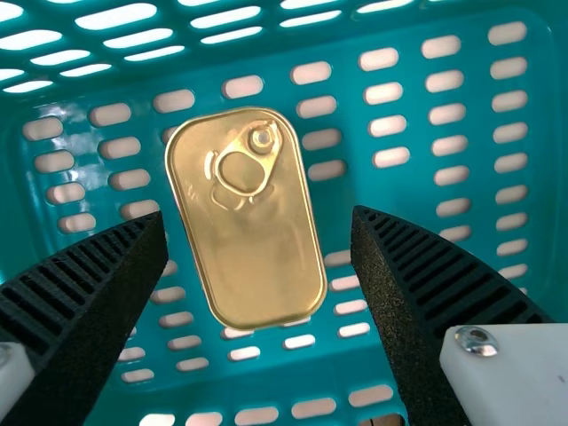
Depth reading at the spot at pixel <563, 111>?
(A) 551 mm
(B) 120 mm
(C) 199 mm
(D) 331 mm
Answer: C
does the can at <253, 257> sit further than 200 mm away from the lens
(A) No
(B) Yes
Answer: A
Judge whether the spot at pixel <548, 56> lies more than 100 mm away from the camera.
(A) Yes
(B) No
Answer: A
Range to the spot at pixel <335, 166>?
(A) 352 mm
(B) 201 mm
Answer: B
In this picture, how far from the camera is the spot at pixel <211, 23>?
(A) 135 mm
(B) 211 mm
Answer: A
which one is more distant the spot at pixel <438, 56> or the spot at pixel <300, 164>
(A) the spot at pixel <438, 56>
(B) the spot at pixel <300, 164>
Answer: A
